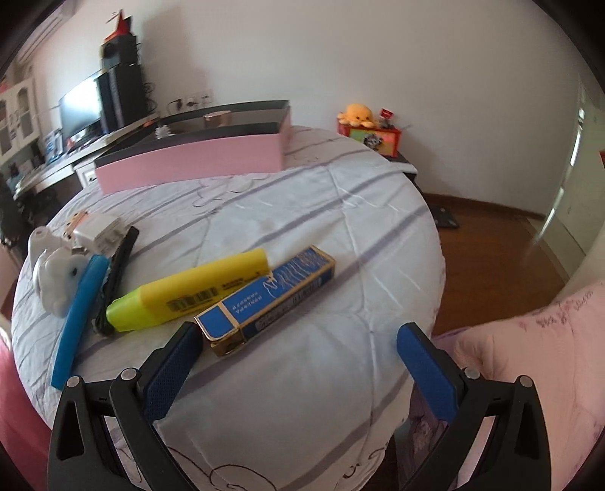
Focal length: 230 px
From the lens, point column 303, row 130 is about 37.8 cm away.
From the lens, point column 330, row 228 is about 17.0 cm away.
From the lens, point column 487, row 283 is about 101.9 cm away.
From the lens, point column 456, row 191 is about 149.8 cm away.
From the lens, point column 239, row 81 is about 100.5 cm away.
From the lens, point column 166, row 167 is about 23.9 cm away.
